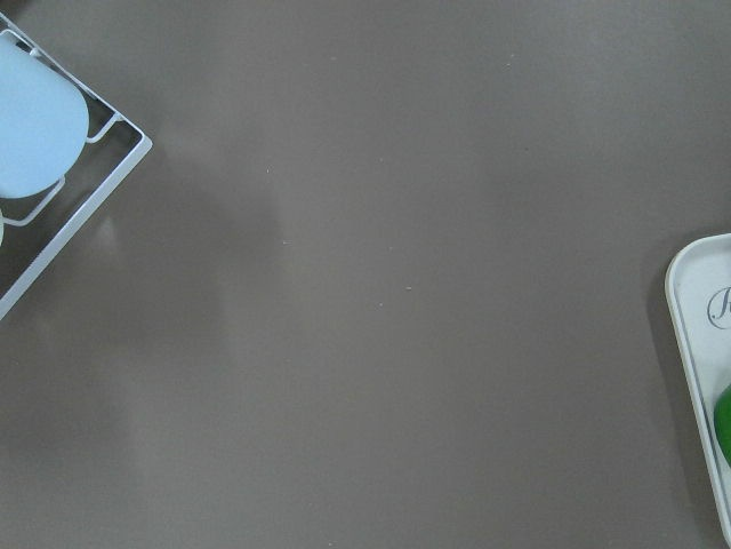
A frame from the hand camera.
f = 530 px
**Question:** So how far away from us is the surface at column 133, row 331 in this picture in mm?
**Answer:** 352 mm.

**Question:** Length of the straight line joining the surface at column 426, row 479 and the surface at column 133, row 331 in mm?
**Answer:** 215 mm.

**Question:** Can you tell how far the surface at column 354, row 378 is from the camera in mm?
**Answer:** 350 mm.

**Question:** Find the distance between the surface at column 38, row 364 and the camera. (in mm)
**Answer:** 348 mm.

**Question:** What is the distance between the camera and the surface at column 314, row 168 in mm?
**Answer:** 367 mm.

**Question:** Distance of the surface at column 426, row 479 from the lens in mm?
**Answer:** 343 mm.

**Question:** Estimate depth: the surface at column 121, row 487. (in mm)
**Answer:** 339 mm.

